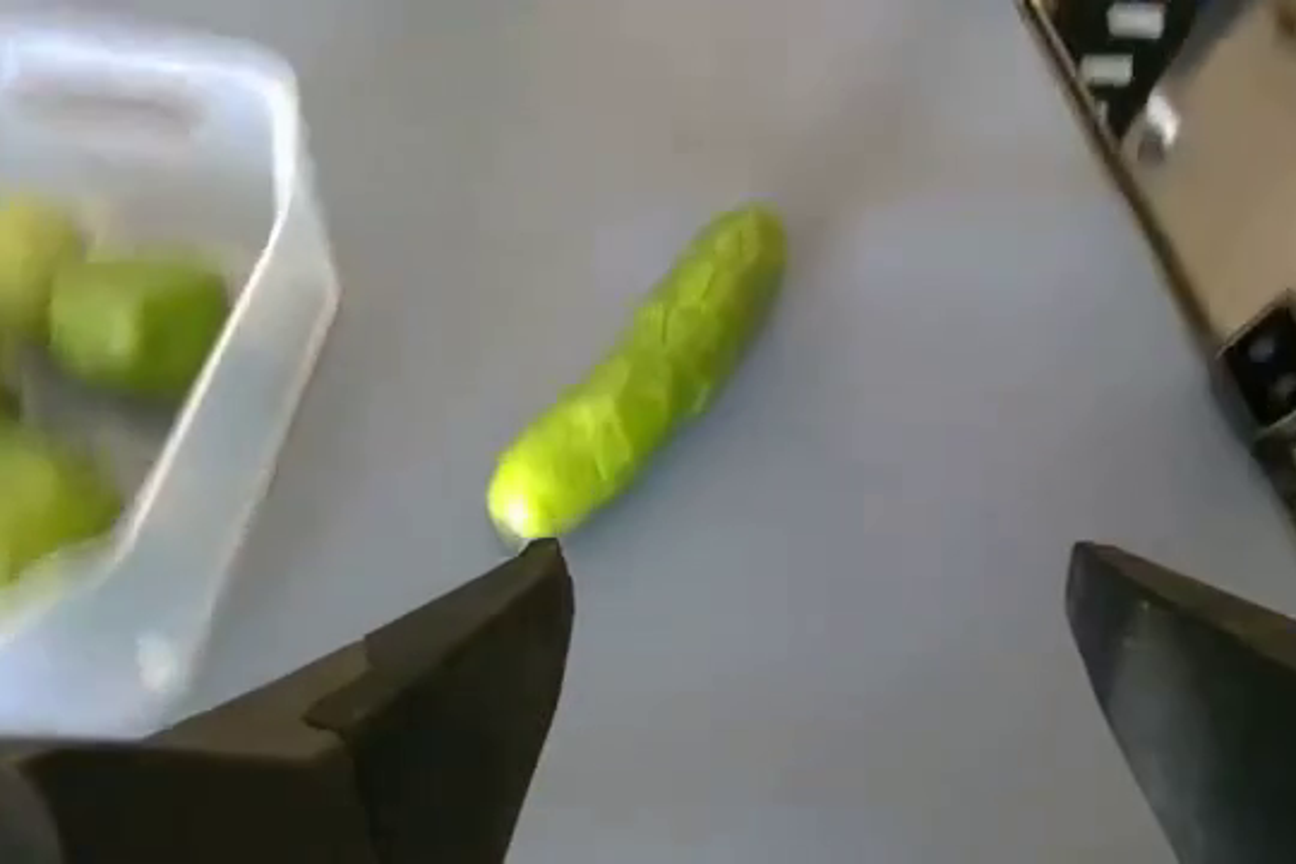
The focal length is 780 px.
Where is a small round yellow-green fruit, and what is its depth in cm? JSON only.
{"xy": [138, 308], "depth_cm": 23.4}
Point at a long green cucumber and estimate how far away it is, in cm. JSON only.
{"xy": [582, 452], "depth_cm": 23.8}
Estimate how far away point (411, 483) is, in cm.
26.4
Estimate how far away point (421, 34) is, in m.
0.389
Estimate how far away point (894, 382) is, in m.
0.316
